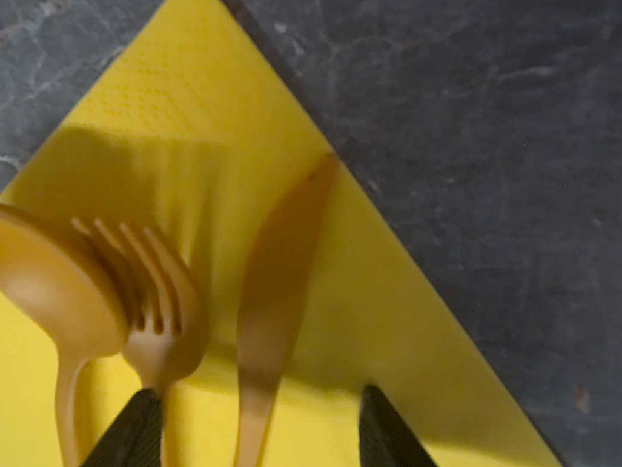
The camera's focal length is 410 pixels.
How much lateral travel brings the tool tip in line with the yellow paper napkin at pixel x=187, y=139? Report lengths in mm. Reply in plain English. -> The side offset from the fingertips to the yellow paper napkin at pixel x=187, y=139 works out to 14 mm to the left.
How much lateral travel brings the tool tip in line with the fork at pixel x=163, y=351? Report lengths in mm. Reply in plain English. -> The side offset from the fingertips to the fork at pixel x=163, y=351 works out to 20 mm to the left.
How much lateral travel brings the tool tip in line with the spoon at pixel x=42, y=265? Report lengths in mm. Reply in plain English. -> The side offset from the fingertips to the spoon at pixel x=42, y=265 works out to 45 mm to the left.
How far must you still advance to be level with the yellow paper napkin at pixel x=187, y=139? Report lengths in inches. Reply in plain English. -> Projected onto the approach axis, the distance from the fingertips to the yellow paper napkin at pixel x=187, y=139 comes to 0.7 in.
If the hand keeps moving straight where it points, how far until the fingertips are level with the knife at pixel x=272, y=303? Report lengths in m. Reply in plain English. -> The knife at pixel x=272, y=303 lies ahead of the gripper tips, along the gripper axis, by 0.008 m.
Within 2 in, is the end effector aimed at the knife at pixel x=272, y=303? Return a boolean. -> true
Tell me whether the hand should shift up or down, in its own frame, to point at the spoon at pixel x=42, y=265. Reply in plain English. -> To aim directly at the spoon at pixel x=42, y=265, the end effector must shift, in its own frame, up.
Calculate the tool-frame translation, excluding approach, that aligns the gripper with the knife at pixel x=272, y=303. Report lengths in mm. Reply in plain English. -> The sideways and vertical offset from the gripper's axis to the knife at pixel x=272, y=303 is 4 mm to the right and 25 mm up.
